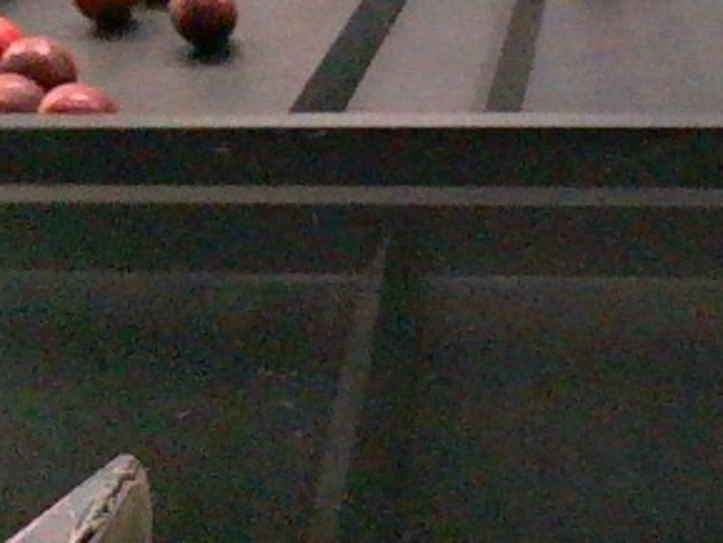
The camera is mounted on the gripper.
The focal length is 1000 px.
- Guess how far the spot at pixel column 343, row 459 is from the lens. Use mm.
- ~614mm.
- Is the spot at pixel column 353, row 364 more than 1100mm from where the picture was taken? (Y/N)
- N.
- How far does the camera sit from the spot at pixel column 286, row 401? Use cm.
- ~71.1cm.
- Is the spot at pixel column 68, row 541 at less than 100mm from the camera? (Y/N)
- Y.
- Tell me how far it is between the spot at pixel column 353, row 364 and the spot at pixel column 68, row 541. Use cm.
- ~60.9cm.
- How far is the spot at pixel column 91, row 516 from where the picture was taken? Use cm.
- ~8.9cm.
